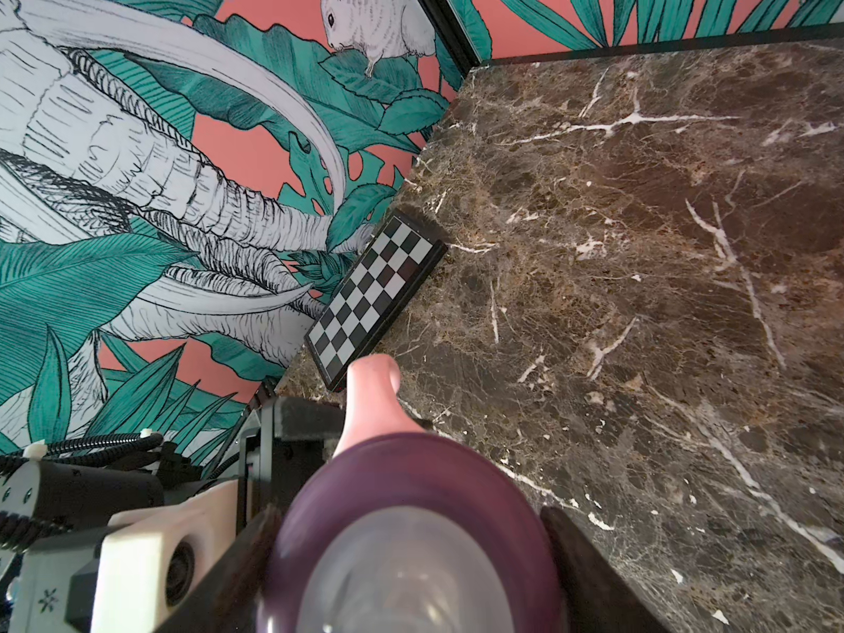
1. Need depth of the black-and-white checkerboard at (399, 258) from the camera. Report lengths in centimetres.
I'd estimate 56.3 cm.
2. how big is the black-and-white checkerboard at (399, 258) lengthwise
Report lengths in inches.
About 10.6 in, I think.
